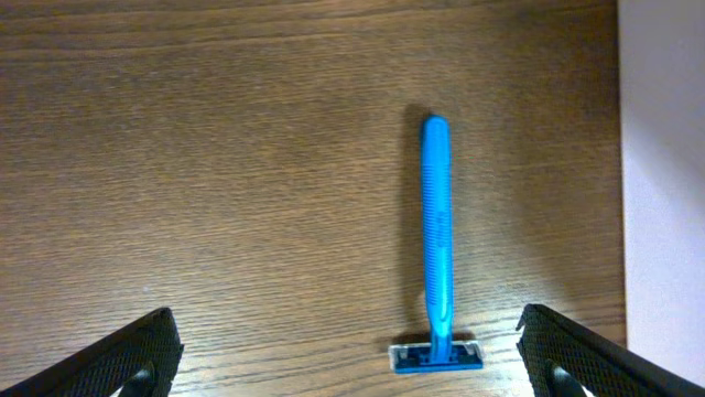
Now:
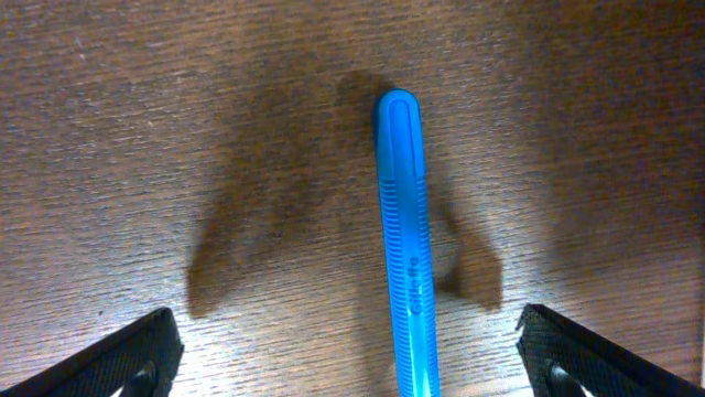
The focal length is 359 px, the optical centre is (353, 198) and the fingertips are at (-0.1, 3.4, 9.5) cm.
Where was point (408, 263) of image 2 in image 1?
[436, 214]
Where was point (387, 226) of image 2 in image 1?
[425, 193]
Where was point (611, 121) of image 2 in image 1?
[559, 142]
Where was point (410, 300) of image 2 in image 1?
[437, 238]
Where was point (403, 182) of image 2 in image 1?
[438, 167]
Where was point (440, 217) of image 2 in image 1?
[455, 194]
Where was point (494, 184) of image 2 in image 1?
[489, 176]
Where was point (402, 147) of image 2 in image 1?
[438, 147]
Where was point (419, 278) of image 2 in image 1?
[443, 224]
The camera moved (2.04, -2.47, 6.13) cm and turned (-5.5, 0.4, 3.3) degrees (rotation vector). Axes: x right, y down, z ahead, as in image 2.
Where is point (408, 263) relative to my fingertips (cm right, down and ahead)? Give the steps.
Match in image 1: (436, 214)
Lens distortion: small
Corrected for the turn = (436, 214) rotated by (5.5, -0.4, -3.3) degrees = (433, 175)
Disparity in y = 175 - 263 = -88 px
Pixels from centre = 175 - 198 = -23 px
Depth = (focal length * move down - pixels from centre * move ahead) / disparity = (359 * (-2.47) - (-23) * 6.13) / (-88) = (-886.73 - (-140.99)) / (-88) = -745.74 / (-88) = 8.5 cm
Right of the camera = (x - centre x) * depth / focal length = (408 - 353) * 8.5 / 359 = 1.3 cm
Down from the camera = (y - centre y) * depth / focal length = (263 - 198) * 8.5 / 359 = 1.5 cm
Offset = (right, down, depth) - fingertips = (1.3, 1.5, 8.5) - (-0.1, 3.4, 9.5) = (1.4, -1.9, -1.0) cm
If I closed now, would that point be between the fingertips? no
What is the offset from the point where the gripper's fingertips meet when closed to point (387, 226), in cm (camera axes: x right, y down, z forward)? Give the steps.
Match in image 1: (425, 193)
Lens distortion: small
Corrected for the turn = (425, 193) rotated by (5.5, -0.4, -3.3) degrees = (421, 154)
Disparity in y = 154 - 226 = -72 px
Pixels from centre = 154 - 198 = -44 px
Depth = (focal length * move down - pixels from centre * move ahead) / disparity = (359 * (-2.47) - (-44) * 6.13) / (-72) = (-886.73 - (-269.72)) / (-72) = -617.01 / (-72) = 8.6 cm
Right of the camera = (x - centre x) * depth / focal length = (387 - 353) * 8.6 / 359 = 0.8 cm
Down from the camera = (y - centre y) * depth / focal length = (226 - 198) * 8.6 / 359 = 0.7 cm
Offset = (right, down, depth) - fingertips = (0.8, 0.7, 8.6) - (-0.1, 3.4, 9.5) = (0.9, -2.7, -0.9) cm
If I closed now, would that point be between the fingertips? no
